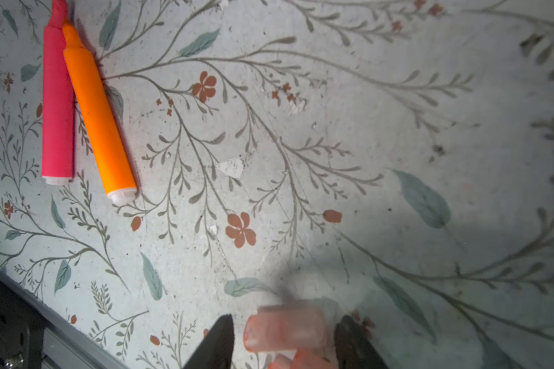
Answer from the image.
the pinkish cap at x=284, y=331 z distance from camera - 4.1 inches
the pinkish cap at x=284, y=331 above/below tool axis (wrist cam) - down: 0.4 inches
